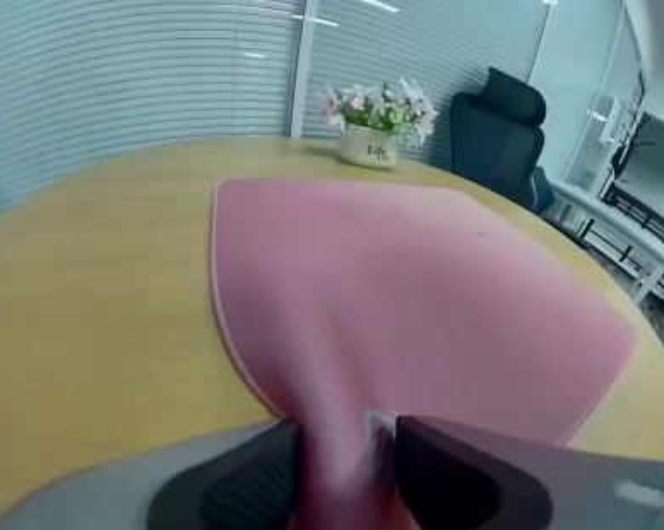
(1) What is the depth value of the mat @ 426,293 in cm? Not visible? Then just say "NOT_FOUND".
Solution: approximately 19.2 cm
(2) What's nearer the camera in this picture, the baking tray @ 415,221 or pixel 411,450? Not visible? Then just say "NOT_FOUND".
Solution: NOT_FOUND
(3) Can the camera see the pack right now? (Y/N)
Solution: N
